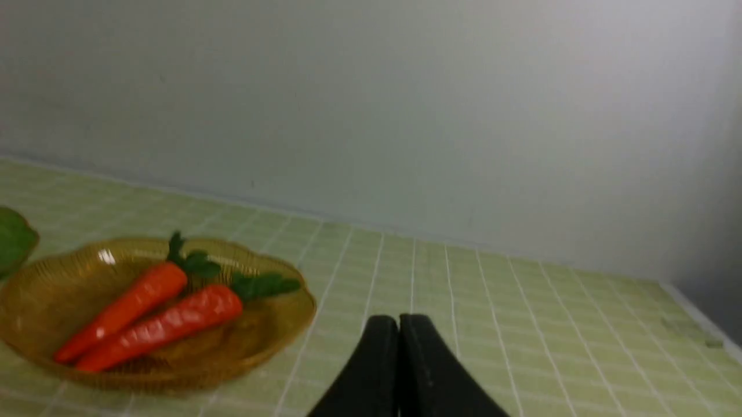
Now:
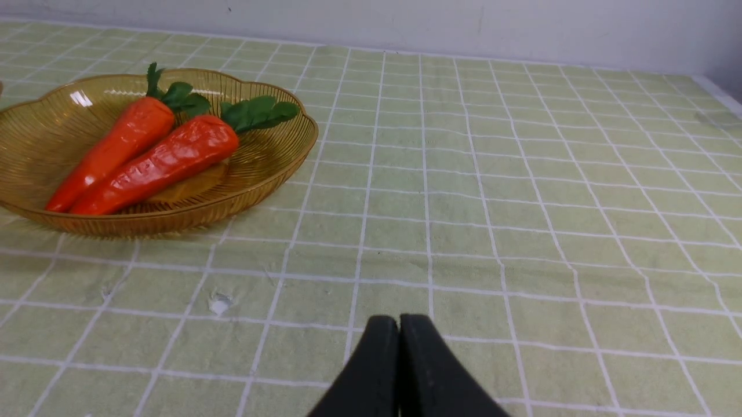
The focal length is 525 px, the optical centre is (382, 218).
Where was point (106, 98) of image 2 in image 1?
[128, 256]
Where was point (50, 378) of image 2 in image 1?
out of view
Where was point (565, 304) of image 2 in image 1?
out of view
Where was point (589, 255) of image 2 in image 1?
out of view
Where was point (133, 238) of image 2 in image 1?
[130, 392]
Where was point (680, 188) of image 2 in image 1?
[646, 393]
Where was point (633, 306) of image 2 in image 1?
out of view
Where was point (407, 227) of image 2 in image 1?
hidden
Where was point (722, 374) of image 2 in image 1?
out of view
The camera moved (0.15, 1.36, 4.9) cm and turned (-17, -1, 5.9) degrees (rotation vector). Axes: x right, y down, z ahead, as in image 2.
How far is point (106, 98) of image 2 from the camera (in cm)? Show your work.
Same point in image 1: (128, 256)
Lens distortion: small
Without the rotation = (128, 256) rotated by (17, 1, -5.9) degrees = (133, 125)
Disparity in x = 133 - 106 = 27 px
Pixels from centre = 133 - 382 = -249 px
Depth = (focal length · move right - pixels from centre · move ahead) / disparity = (525 · 0.15 - (-249) · 4.9) / 27 = (78.75 - (-1220.1)) / 27 = 1298.85 / 27 = 48.1 cm
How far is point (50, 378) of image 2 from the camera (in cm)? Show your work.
Same point in image 1: out of view, so can't triangulate
Depth ≈ 26.9 cm
